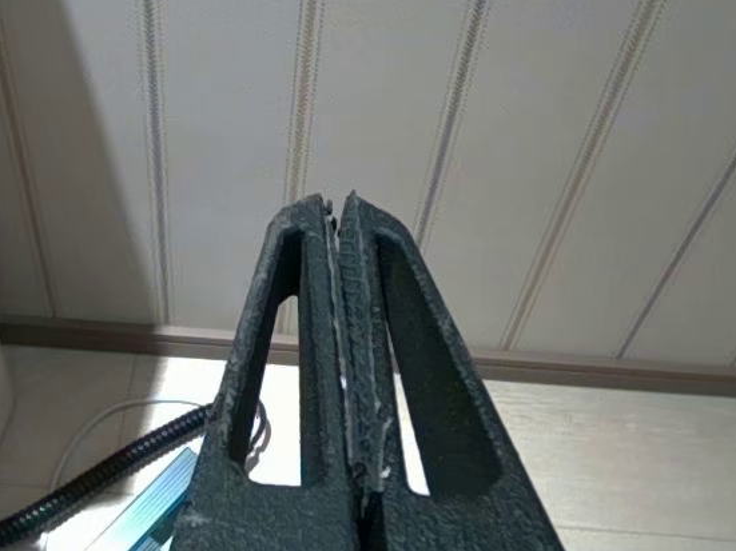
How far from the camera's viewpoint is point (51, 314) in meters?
0.929

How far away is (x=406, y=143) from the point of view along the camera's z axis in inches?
28.57

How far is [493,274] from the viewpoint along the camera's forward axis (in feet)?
2.789

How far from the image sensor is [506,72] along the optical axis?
0.669 m

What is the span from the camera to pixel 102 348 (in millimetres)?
947

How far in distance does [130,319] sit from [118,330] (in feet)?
0.069

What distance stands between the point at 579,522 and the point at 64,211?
0.579 metres

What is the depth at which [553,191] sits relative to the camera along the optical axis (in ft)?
2.502

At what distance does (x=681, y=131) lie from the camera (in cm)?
71.0

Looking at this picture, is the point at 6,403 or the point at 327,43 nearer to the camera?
the point at 327,43

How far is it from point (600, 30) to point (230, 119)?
0.967 feet

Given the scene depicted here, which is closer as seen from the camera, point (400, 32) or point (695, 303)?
point (400, 32)

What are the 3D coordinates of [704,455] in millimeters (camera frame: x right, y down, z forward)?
(336, 183, 920)

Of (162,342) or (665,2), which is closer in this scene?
(665,2)

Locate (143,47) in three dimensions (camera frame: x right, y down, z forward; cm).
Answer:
(-17.8, -18.0, 65.6)

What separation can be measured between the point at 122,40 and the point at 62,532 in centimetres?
47.7

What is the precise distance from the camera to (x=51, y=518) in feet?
2.654

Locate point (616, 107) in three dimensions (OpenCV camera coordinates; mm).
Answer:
(189, -131, 692)

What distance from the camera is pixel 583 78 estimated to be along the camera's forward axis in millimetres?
670

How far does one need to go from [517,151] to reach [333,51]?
0.180 metres

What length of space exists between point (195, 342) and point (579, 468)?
1.387ft
